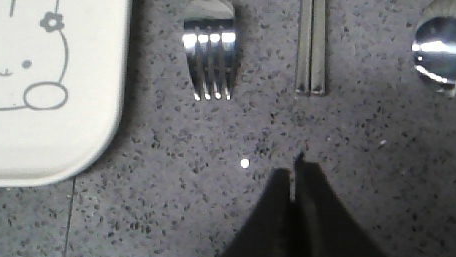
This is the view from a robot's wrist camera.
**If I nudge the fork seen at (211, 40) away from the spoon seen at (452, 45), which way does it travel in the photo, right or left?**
Left

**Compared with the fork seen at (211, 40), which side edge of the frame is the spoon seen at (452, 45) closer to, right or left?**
Right

